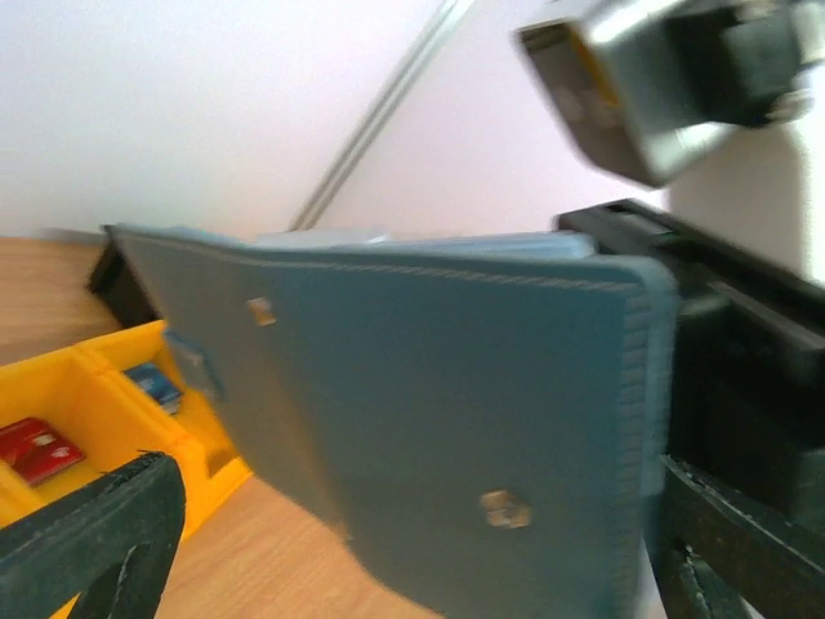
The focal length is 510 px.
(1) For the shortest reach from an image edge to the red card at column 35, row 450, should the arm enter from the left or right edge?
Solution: Left
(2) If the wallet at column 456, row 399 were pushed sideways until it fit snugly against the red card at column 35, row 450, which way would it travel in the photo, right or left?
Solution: Left
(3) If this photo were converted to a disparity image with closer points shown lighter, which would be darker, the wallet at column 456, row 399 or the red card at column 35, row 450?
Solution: The red card
